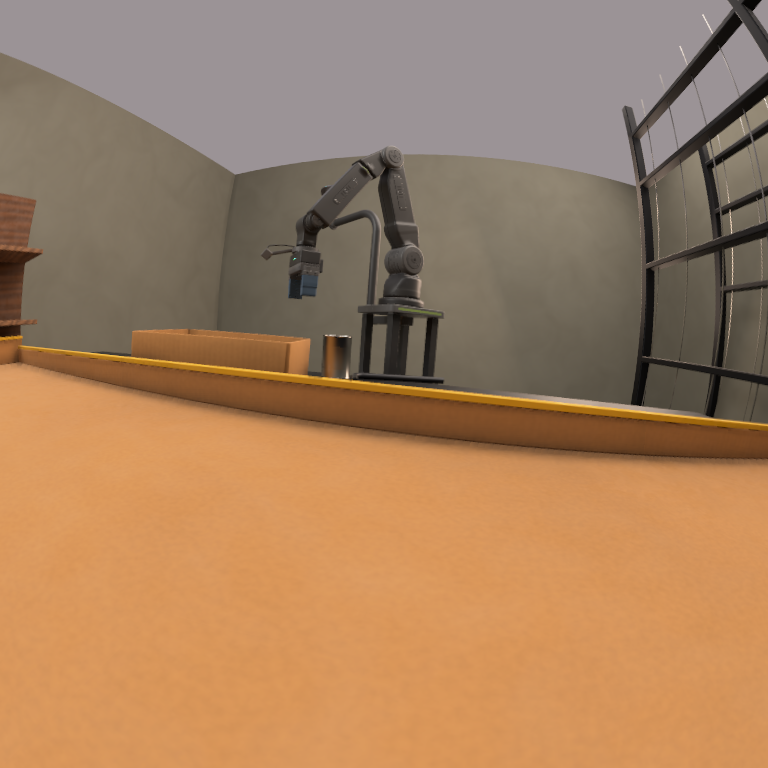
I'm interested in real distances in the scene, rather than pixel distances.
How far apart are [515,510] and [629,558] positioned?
8.7 cm

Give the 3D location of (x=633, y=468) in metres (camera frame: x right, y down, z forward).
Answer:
(0.263, 0.089, 0.277)

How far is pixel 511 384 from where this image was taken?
2875 millimetres

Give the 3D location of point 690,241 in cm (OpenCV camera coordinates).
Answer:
(243.9, -113.4, 169.3)

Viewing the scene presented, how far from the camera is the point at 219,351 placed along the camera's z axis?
50.8 centimetres

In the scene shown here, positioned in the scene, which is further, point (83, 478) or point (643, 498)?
point (643, 498)

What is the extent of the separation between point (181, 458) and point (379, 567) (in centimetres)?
19.4

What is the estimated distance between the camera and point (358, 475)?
254 millimetres

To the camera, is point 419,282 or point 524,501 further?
point 419,282

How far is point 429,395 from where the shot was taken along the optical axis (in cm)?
35.5

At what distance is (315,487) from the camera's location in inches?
8.93

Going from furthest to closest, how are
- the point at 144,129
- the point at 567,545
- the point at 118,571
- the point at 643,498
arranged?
the point at 144,129 → the point at 643,498 → the point at 567,545 → the point at 118,571

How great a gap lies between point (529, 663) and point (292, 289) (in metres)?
0.90

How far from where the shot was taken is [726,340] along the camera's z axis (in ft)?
4.54

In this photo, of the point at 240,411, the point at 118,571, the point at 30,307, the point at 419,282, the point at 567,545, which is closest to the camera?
the point at 118,571

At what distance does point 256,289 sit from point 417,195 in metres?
1.89

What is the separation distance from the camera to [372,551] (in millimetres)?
160

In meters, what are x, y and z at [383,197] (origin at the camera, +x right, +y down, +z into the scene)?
(-0.001, -0.535, 0.860)

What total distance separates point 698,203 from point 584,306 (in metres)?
1.46

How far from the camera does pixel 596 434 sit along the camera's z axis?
324 millimetres

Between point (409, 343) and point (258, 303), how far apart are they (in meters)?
1.64

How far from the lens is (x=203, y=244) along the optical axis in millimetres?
2949

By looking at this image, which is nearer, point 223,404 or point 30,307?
point 223,404
